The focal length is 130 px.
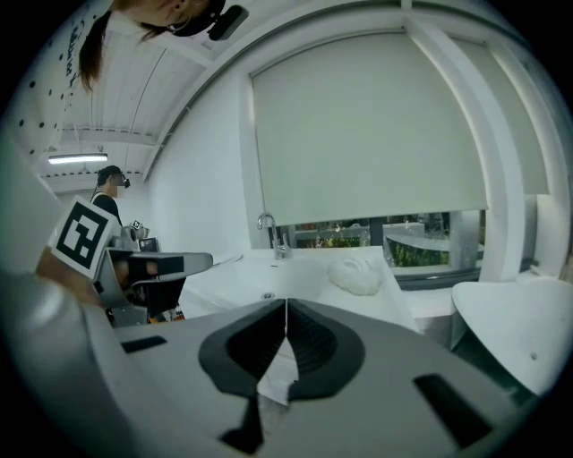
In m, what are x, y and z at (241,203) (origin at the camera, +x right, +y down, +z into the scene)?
(-0.326, -0.179, 0.891)

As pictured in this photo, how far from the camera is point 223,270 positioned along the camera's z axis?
0.71m

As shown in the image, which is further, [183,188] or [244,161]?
[183,188]

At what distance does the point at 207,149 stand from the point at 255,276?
1199mm

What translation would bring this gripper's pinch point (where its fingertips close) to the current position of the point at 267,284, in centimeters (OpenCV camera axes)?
(-8.4, 18.0, 44.1)

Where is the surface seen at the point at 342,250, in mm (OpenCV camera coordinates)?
(264, 101, 633)

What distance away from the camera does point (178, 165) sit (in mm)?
1359

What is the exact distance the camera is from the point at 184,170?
4.159 feet

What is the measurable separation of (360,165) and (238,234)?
91.5 centimetres

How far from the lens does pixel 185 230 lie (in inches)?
54.11

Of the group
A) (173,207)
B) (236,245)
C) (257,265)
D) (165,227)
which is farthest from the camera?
(165,227)

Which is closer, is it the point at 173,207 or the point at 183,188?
the point at 183,188

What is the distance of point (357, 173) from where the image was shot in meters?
0.70

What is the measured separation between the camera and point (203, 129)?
3.415ft

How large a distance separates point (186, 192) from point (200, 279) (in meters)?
1.21

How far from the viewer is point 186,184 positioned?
4.132 ft

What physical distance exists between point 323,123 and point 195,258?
0.99 metres

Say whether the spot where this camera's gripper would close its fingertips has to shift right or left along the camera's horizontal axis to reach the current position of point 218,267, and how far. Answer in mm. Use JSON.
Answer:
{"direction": "left", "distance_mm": 406}

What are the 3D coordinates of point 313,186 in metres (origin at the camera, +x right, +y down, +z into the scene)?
(0.160, -0.274, 0.830)

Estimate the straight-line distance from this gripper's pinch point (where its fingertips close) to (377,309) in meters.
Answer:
0.28

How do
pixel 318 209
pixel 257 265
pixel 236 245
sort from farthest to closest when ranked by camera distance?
pixel 236 245 → pixel 318 209 → pixel 257 265

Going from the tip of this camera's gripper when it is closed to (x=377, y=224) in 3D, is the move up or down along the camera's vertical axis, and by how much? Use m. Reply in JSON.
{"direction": "up", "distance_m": 0.080}

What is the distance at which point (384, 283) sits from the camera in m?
0.33

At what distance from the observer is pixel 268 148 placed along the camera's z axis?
94.2 cm

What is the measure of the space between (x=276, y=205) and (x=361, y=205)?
0.57m

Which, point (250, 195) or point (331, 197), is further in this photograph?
point (250, 195)

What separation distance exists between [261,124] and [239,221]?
81.5 centimetres
